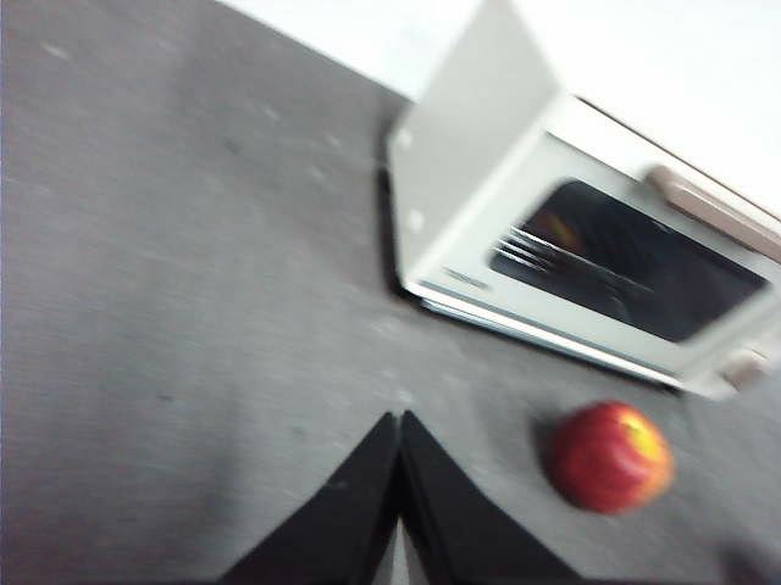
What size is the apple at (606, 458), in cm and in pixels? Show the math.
Real size ≈ 8.0 cm
Edges: (552, 480), (661, 436)
Size in the image = sqrt((661 - 552)^2 + (480 - 436)^2) = 118 px
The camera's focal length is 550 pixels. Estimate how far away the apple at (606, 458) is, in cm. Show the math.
Depth = focal length * real size / size in the image = 550 * 8.0 / 118 = 37.3 cm
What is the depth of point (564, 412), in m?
0.457
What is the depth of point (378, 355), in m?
0.388
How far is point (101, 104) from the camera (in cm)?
40.9
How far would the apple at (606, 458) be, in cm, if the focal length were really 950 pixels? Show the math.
Depth = focal length * real size / size in the image = 950 * 8.0 / 118 = 64.4 cm
